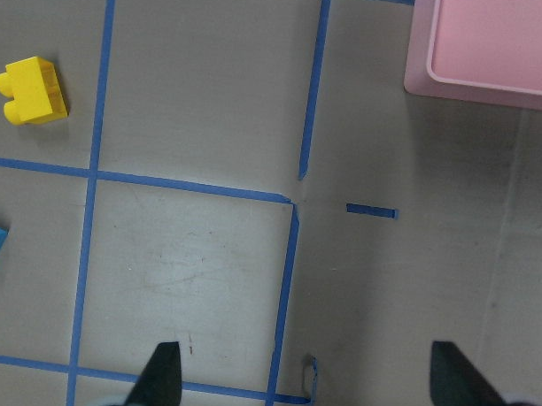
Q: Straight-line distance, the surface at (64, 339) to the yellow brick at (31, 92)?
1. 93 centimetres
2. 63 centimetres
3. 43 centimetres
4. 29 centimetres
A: 4. 29 centimetres
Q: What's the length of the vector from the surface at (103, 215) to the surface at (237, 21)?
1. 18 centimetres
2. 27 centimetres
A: 2. 27 centimetres
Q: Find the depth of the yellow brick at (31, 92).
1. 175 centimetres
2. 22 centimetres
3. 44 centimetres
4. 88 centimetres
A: 3. 44 centimetres
